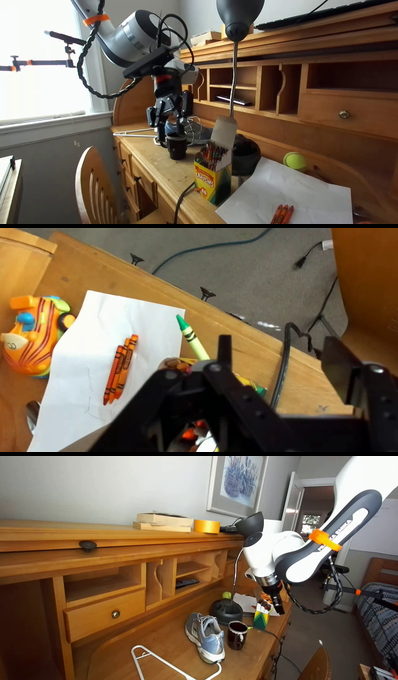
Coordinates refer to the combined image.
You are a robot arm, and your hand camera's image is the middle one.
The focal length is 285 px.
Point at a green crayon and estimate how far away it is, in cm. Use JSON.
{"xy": [194, 340], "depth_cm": 22.8}
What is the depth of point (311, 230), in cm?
110.9
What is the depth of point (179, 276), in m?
1.312
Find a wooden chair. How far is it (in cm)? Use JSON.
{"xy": [377, 278], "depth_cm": 38.3}
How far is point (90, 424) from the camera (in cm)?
39.8
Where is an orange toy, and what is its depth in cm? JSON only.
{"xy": [34, 340], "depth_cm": 39.6}
